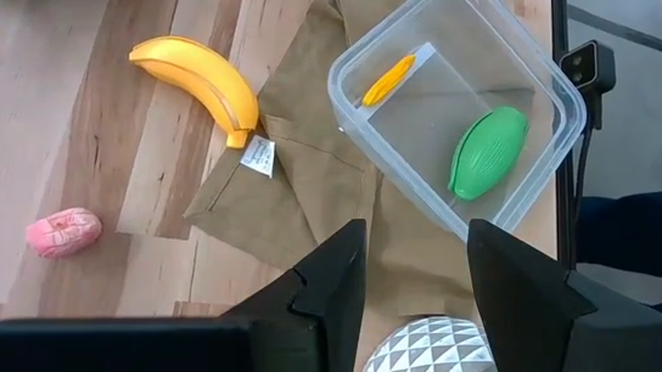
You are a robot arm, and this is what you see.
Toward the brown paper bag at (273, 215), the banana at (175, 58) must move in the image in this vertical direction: down.
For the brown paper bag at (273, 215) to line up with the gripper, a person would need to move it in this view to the right.
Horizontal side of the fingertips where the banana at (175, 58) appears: left
